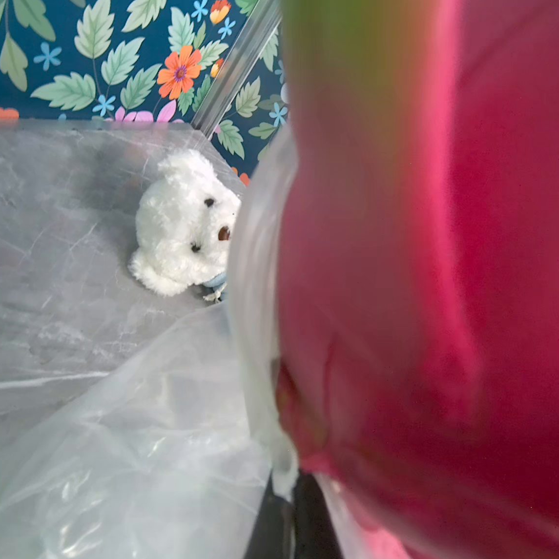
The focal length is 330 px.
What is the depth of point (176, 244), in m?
0.332
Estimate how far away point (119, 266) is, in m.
0.345
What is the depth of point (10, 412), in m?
0.227
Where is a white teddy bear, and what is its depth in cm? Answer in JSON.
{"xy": [185, 217], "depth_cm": 32.7}
